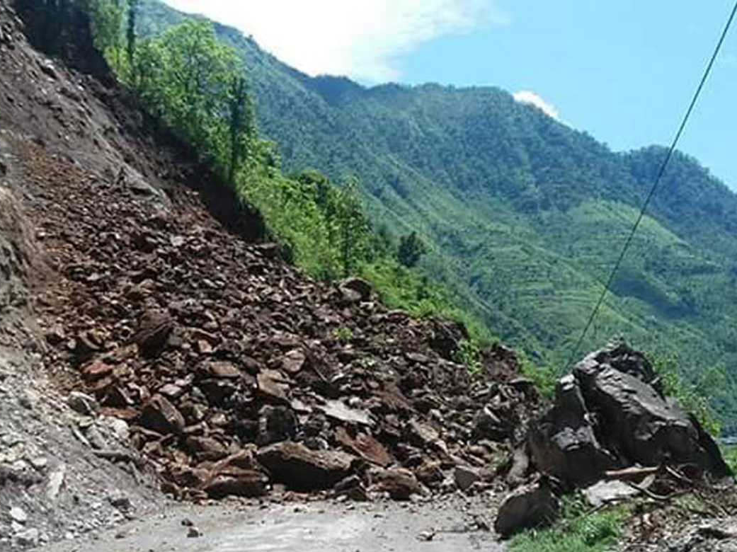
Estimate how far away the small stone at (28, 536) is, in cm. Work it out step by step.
Opposite edges: (14, 536), (39, 536)
Real size ≈ 36.6 cm
Size in pixels = 39 - 14 = 25 px
Focal length ≈ 990 px
Depth = focal length × real size / size in pixels = 990 × 36.6 / 25 = 1449.4 cm
